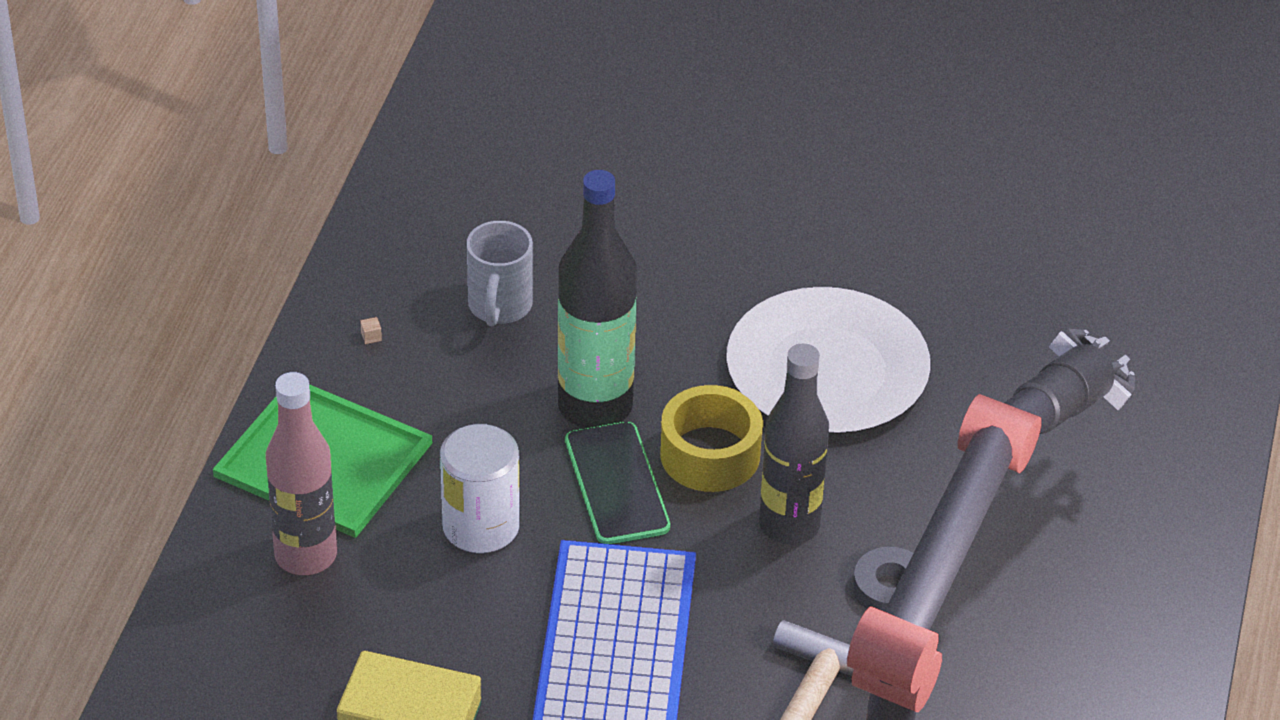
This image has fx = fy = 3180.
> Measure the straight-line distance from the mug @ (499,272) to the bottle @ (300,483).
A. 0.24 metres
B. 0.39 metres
B
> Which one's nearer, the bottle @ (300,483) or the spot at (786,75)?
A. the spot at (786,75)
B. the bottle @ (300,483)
B
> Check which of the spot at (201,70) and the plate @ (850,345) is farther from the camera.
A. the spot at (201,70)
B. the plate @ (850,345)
A
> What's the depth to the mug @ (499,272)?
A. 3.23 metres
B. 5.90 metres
A
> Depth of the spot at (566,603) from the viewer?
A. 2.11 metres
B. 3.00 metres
B
